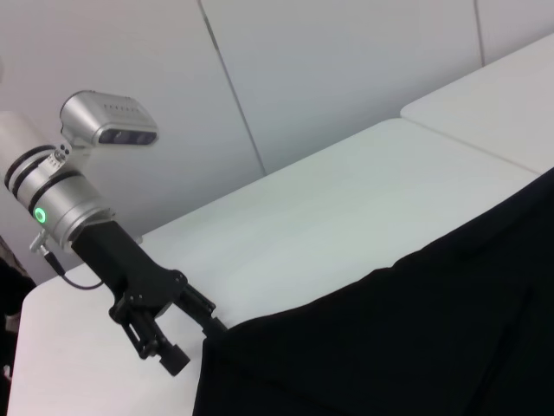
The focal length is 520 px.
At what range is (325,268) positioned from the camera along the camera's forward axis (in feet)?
1.78

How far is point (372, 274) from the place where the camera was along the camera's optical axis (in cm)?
50.9

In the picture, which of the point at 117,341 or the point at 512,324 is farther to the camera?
the point at 117,341

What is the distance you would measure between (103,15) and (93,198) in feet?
1.06

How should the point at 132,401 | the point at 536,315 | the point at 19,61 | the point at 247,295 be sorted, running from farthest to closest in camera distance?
1. the point at 19,61
2. the point at 247,295
3. the point at 132,401
4. the point at 536,315

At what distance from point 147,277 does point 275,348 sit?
0.419ft

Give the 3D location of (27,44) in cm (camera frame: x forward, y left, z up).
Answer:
(67.5, 32.4, 21.1)

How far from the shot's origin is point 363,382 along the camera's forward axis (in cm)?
40.9

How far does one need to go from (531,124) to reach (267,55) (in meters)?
0.36

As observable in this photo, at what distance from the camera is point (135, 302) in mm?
425

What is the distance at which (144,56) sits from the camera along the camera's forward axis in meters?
0.72

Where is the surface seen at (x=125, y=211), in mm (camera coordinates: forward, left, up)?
(804, 238, -1)

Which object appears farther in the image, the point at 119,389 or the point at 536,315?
the point at 119,389

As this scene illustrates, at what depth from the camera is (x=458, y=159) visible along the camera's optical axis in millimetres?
641

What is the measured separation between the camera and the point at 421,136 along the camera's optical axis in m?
0.72

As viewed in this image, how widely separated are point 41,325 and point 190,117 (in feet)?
1.13

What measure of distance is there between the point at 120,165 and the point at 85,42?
17.7cm

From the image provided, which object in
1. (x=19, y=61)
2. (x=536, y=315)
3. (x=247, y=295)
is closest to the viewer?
(x=536, y=315)

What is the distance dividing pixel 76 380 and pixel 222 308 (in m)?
0.16

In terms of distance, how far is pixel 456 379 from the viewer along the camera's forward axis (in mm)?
386

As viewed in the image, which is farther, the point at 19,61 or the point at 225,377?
the point at 19,61

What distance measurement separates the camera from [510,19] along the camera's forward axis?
847 millimetres

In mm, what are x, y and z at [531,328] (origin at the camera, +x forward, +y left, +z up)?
(401, -189, -89)
